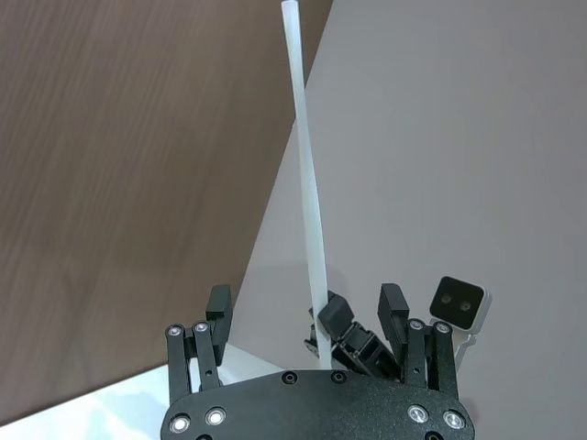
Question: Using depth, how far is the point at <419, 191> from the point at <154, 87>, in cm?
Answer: 45

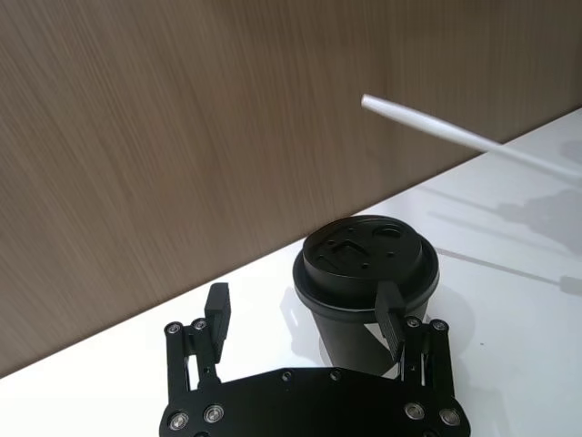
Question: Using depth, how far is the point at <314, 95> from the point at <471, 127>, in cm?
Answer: 26

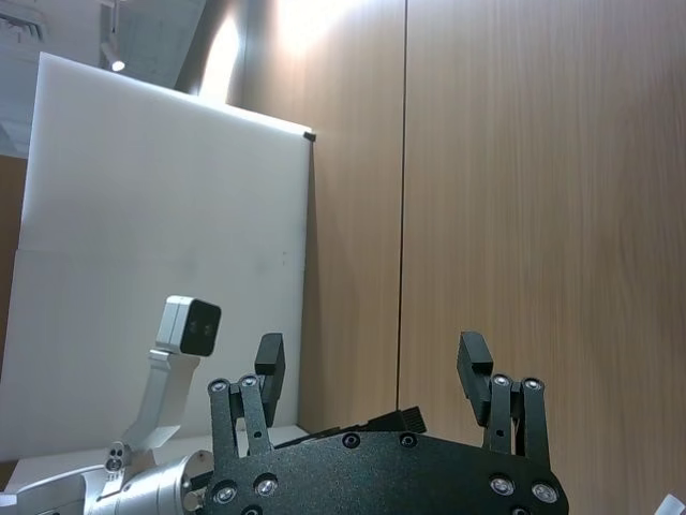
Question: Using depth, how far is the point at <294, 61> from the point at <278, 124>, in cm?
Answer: 28

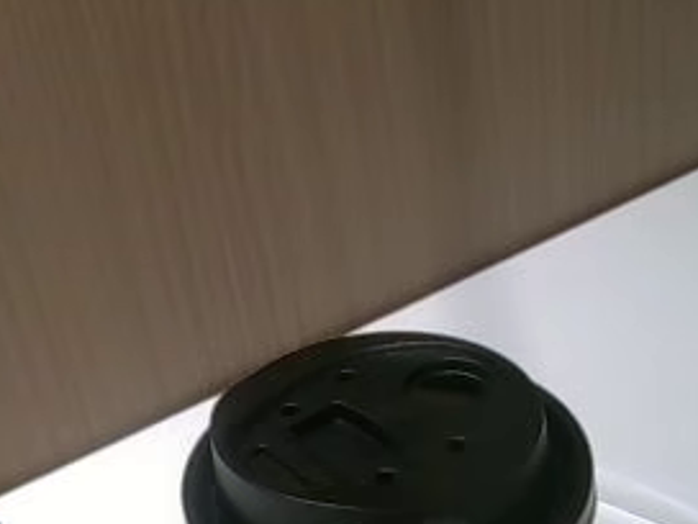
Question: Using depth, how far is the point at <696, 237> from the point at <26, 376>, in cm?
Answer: 31

